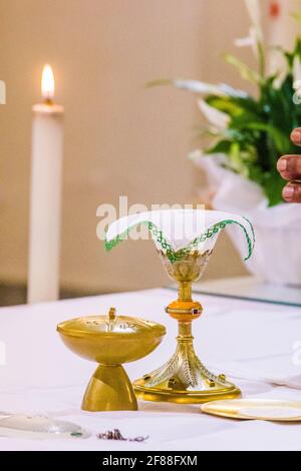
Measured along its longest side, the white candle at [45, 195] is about 0.30 metres.
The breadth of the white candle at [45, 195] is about 0.04 metres.
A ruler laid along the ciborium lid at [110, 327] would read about 0.11 metres.
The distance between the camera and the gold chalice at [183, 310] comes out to 1.59 metres.
